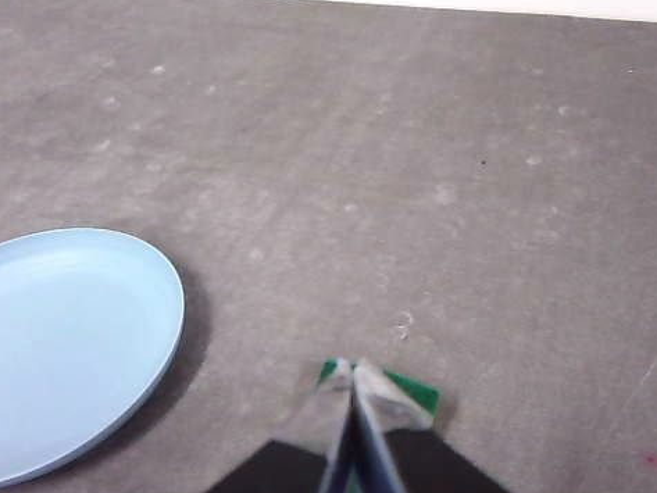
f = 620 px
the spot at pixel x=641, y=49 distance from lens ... 25 in
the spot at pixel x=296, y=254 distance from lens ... 18 in
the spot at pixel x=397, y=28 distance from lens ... 28 in
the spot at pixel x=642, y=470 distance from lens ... 13 in
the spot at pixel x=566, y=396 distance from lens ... 14 in
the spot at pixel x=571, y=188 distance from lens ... 19 in
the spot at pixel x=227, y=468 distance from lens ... 14 in
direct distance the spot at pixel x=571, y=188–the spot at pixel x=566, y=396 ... 8 in
